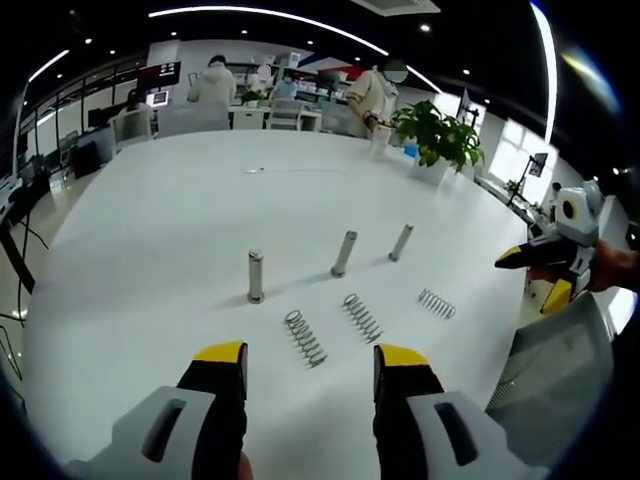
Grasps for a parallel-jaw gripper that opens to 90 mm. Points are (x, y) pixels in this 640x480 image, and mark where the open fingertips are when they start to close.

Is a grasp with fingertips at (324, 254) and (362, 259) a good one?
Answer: Yes

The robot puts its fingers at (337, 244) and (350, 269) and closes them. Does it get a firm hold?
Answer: Yes

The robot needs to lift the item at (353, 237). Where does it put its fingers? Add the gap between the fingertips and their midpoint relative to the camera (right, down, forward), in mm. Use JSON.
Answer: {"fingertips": [[330, 249], [357, 263]], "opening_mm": 33, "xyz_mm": [32, 7, 230]}

